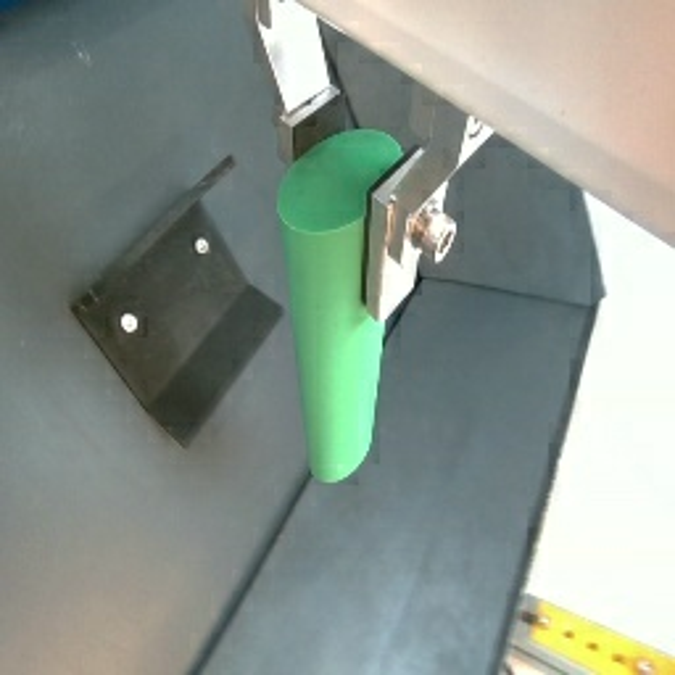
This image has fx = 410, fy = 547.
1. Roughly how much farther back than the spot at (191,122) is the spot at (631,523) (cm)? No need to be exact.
Approx. 9 centimetres.
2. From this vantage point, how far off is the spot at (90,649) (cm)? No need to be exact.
Approx. 29 centimetres.
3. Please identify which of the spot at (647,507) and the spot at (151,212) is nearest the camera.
The spot at (151,212).
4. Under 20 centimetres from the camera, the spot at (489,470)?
No.
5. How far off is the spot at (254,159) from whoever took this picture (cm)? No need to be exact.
Approx. 39 centimetres.
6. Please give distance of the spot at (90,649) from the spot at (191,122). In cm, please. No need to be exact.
Approx. 31 centimetres.
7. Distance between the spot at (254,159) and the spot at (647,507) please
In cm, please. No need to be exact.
Approx. 49 centimetres.
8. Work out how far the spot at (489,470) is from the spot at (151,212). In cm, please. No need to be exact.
Approx. 37 centimetres.
